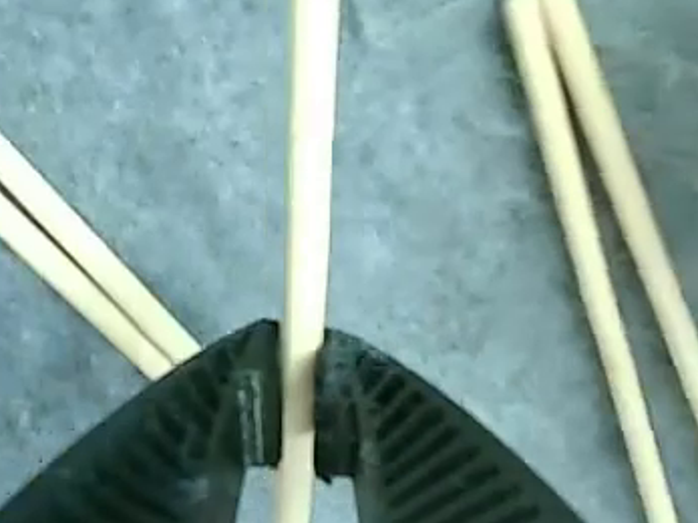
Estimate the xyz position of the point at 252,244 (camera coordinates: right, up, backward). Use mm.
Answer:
(-18, 3, -169)

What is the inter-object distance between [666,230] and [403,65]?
59mm

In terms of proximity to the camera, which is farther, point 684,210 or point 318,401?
point 684,210

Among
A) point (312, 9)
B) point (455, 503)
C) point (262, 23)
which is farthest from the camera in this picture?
point (262, 23)

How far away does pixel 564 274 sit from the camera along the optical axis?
173mm

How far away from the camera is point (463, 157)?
0.163 meters

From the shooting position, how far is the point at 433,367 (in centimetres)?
18.0

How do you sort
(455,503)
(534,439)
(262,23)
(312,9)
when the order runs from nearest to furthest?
1. (455,503)
2. (312,9)
3. (262,23)
4. (534,439)

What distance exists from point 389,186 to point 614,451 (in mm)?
74

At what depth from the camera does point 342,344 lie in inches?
4.99

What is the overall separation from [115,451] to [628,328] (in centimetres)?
11.1

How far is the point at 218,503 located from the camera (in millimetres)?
101

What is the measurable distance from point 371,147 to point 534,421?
0.067 m

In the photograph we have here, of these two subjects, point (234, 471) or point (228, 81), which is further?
point (228, 81)

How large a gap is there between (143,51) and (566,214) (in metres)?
0.080

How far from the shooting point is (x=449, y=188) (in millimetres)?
165

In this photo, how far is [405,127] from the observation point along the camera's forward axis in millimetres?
160

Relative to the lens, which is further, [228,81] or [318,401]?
[228,81]

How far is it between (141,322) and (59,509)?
0.082m

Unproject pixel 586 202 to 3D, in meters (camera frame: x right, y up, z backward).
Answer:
(0.043, 0.011, -0.163)

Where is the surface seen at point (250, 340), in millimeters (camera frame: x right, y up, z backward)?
(-13, -11, -125)

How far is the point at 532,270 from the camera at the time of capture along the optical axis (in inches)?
6.78

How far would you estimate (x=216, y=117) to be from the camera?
0.520 feet
